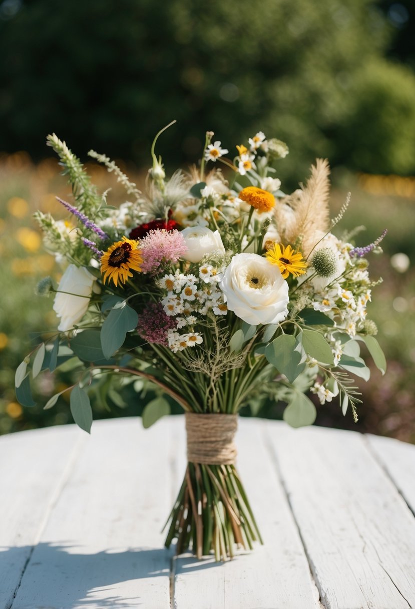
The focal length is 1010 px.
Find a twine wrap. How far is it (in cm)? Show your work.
Location: (211, 438)
Edges: (194, 412), (226, 465)
Span in pixels = √((226 - 194)² + (465 - 412)²) = 62 px
Real span ≈ 6.7 cm
Distance from the camera = focal length × real span / span in pixels = 1010 × 6.7 / 62 = 109.1 cm
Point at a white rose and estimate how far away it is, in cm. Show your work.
Location: (255, 290)
Edges: (232, 259), (279, 321)
Span in pixels = √((279 - 232)² + (321 - 259)²) = 78 px
Real span ≈ 7.4 cm
Distance from the camera = focal length × real span / span in pixels = 1010 × 7.4 / 78 = 95.8 cm
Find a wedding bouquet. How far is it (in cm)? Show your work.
Location: (208, 311)
Edges: (168, 125), (250, 546)
Span in pixels = √((250 - 168)² + (546 - 125)²) = 429 px
Real span ≈ 44.1 cm
Distance from the camera = focal length × real span / span in pixels = 1010 × 44.1 / 429 = 103.8 cm
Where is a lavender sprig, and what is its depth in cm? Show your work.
Location: (84, 219)
Edges: (56, 197), (108, 238)
Span in pixels = √((108 - 56)² + (238 - 197)²) = 66 px
Real span ≈ 6.7 cm
Distance from the camera = focal length × real span / span in pixels = 1010 × 6.7 / 66 = 102.5 cm
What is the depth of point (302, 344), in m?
0.979
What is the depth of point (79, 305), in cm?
102.7
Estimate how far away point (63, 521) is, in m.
1.200
